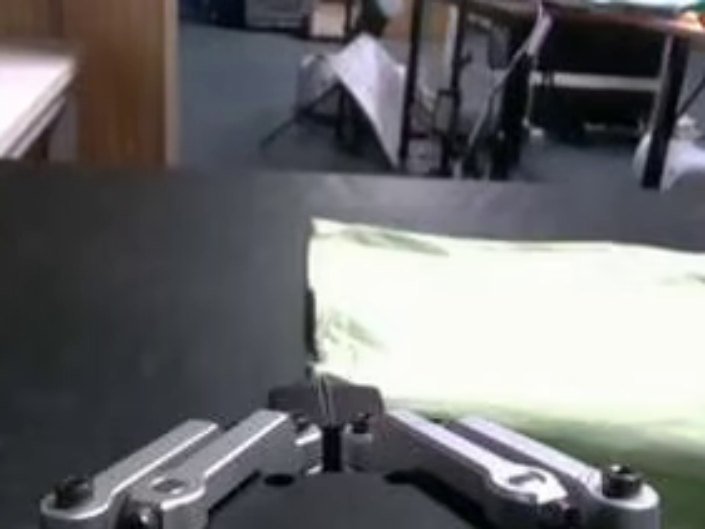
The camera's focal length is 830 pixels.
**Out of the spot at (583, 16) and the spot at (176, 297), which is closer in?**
the spot at (176, 297)

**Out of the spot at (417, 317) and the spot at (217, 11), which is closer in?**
the spot at (417, 317)

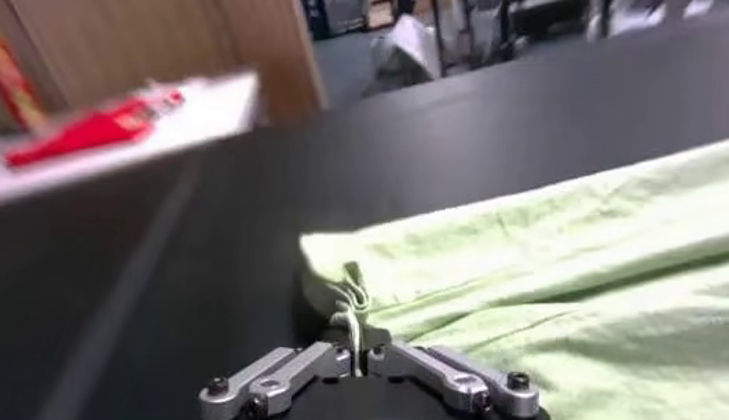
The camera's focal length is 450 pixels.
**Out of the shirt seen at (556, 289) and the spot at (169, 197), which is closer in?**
the shirt seen at (556, 289)

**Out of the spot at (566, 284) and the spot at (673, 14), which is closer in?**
the spot at (566, 284)

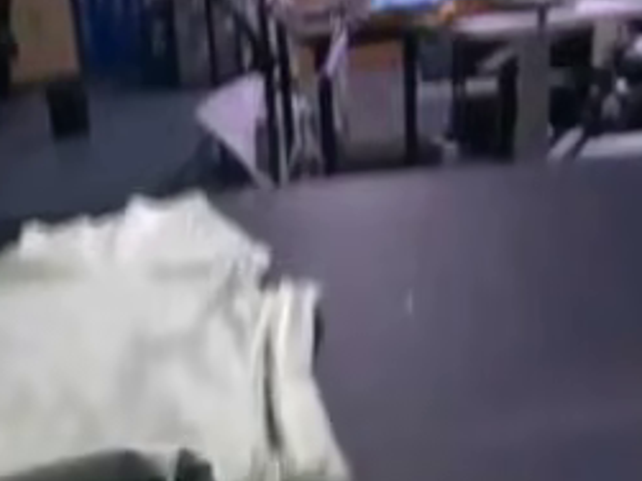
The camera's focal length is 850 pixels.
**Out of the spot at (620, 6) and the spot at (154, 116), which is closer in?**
the spot at (620, 6)

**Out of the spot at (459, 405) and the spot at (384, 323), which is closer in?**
the spot at (459, 405)

